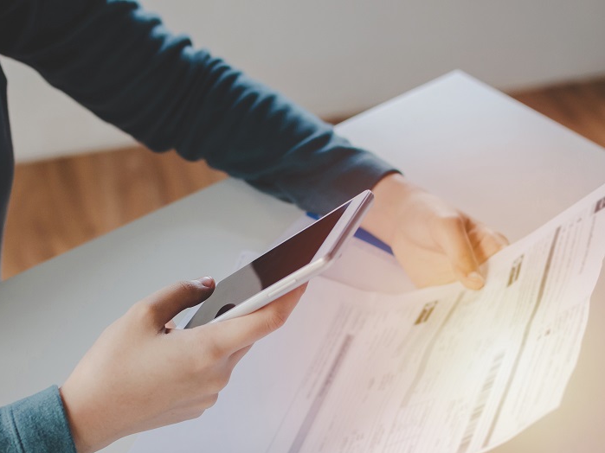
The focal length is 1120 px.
Operator: Please report the distance between the lens and the blue pen.
[1] 17.5 inches
[2] 9.7 inches
[3] 31.3 inches
Robot: [3] 31.3 inches
Operator: Give me the direct distance from the smartphone at x=284, y=264 to the blue pen at x=363, y=236.
[1] 5.5 inches
[2] 3.8 inches
[3] 11.6 inches
[4] 8.0 inches
Robot: [4] 8.0 inches
